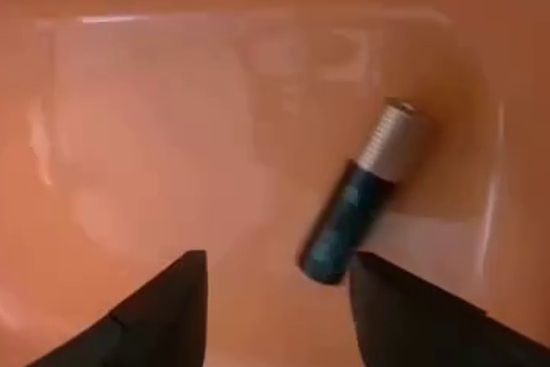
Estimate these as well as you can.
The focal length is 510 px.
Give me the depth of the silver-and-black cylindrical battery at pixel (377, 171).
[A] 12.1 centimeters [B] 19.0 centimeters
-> [A] 12.1 centimeters
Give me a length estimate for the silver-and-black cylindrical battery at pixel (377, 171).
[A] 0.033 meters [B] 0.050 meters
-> [B] 0.050 meters
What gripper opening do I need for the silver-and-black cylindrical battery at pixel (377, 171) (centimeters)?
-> 1.3 centimeters.
